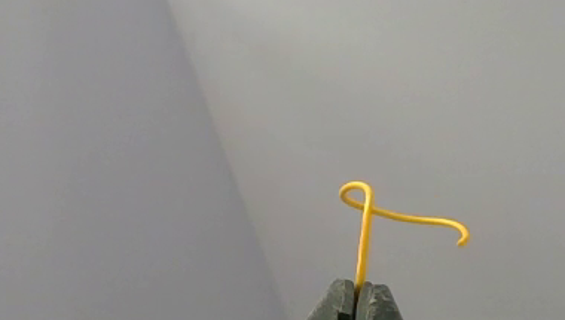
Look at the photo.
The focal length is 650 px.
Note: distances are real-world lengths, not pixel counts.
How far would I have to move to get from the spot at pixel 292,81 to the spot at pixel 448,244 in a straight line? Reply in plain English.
In the real scene, the spot at pixel 292,81 and the spot at pixel 448,244 are separated by 29.0 centimetres, point to point.
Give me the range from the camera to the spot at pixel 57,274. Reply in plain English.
The spot at pixel 57,274 lies at roughly 82.1 centimetres from the camera.
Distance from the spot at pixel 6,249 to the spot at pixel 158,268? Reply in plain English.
Measured point to point, the spot at pixel 158,268 and the spot at pixel 6,249 are 19.8 centimetres apart.
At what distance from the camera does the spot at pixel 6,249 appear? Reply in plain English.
From the lens, the spot at pixel 6,249 is about 78.4 centimetres away.
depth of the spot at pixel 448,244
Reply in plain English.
From the viewpoint of this photo, the spot at pixel 448,244 is 76.3 centimetres away.
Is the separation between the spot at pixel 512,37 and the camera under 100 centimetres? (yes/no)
Yes
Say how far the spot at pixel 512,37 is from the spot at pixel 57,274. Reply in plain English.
distance from the spot at pixel 512,37 to the spot at pixel 57,274 is roughly 59.4 centimetres
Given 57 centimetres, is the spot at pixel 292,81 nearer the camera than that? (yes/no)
No
